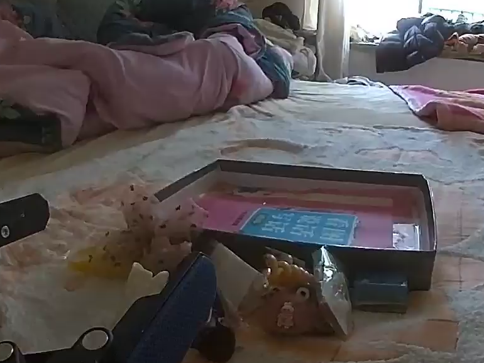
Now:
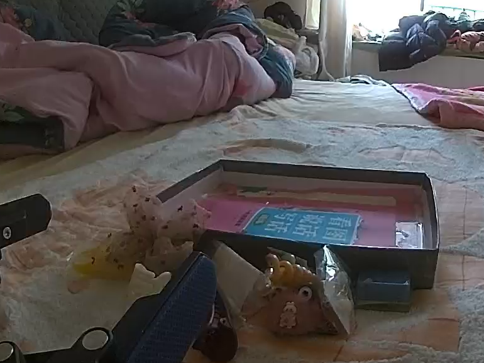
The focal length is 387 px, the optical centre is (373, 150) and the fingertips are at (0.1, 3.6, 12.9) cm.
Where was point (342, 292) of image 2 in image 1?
[339, 292]
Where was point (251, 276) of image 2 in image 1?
[249, 276]
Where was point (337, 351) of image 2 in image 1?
[334, 351]
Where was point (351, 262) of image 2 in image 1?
[348, 262]
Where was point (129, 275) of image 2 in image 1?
[127, 273]
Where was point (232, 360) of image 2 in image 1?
[230, 360]
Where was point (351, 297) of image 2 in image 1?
[348, 297]
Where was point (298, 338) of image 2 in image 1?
[296, 338]
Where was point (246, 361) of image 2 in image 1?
[243, 360]
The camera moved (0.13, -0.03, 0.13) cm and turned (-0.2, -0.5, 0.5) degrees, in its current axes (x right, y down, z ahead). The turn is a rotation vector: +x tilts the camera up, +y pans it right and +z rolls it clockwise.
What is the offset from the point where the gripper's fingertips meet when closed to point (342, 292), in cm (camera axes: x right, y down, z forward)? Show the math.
Same point in image 1: (339, 292)
Lens distortion: small
Corrected for the turn = (339, 292) rotated by (0.2, 0.5, -0.5) degrees = (344, 291)
Parallax in x = 344 - 342 = 2 px, too small to triangulate
Depth by eye ~ 24.6 cm
Right of the camera ~ -2.1 cm
Down from the camera ~ 9.4 cm
From the fingertips = (right, down, depth) - fingertips = (-2.1, 9.4, 24.6) - (0.1, 3.6, 12.9) = (-2.2, 5.8, 11.7) cm
Between the fingers? no
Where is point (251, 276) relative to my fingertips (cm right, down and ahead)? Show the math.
Same point in image 1: (249, 276)
Lens distortion: too large to triangulate
Depth by eye ~ 25.6 cm
Right of the camera ~ -8.7 cm
Down from the camera ~ 9.0 cm
From the fingertips = (right, down, depth) - fingertips = (-8.7, 9.0, 25.6) - (0.1, 3.6, 12.9) = (-8.8, 5.4, 12.7) cm
Between the fingers? no
